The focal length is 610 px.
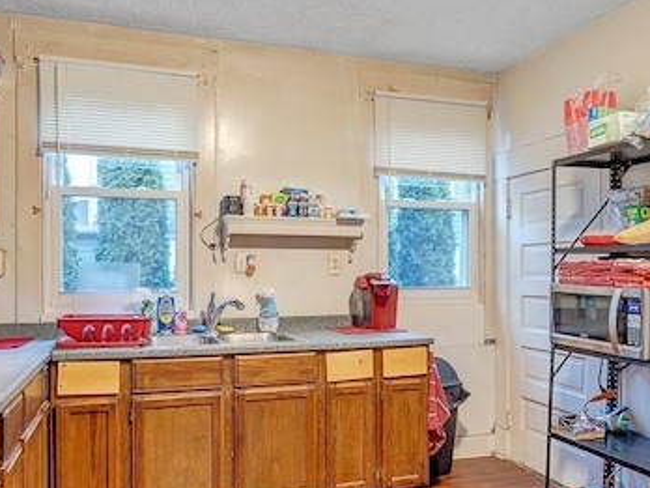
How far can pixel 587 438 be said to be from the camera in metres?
2.71

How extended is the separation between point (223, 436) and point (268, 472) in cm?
29

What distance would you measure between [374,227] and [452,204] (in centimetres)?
57

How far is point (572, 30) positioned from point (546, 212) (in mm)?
961

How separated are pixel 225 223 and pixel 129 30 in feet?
3.71

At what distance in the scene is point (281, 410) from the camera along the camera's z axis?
2.90 metres

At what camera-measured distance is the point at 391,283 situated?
3.47m

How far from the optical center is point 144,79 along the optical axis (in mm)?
3298

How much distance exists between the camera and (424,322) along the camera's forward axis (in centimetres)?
381

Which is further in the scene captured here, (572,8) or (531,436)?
(531,436)

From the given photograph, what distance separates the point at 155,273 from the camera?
3.31 m

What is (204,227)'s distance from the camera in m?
3.37

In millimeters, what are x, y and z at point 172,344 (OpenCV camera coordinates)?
(-731, 486, 2895)

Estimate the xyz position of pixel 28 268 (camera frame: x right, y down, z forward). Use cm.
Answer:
(-150, 13, 306)

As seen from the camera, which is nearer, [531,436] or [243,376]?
[243,376]

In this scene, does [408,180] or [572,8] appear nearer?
[572,8]

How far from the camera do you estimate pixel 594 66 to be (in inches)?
127

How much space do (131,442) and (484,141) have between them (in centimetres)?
278

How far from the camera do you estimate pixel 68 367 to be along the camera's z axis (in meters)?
2.58

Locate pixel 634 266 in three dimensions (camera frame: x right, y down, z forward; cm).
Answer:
(118, 9, 238)

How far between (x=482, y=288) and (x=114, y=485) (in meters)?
2.48
